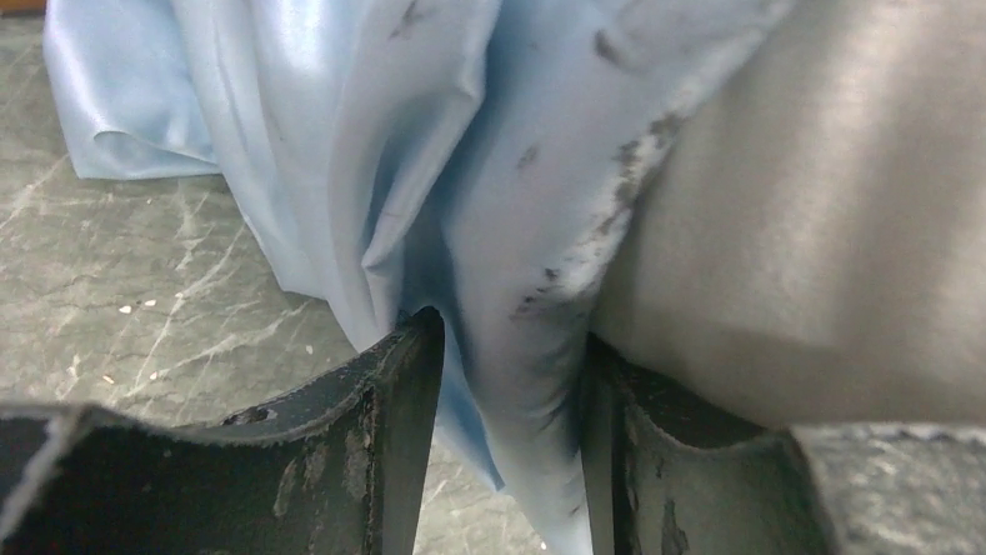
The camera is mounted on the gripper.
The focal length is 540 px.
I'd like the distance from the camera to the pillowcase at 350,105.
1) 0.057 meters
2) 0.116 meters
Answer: 2)
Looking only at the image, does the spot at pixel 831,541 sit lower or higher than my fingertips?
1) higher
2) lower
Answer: 2)
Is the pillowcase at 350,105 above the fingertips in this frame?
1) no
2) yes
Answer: 2)
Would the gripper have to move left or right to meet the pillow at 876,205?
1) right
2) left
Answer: 1)
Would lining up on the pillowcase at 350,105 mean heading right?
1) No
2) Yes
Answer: 1)
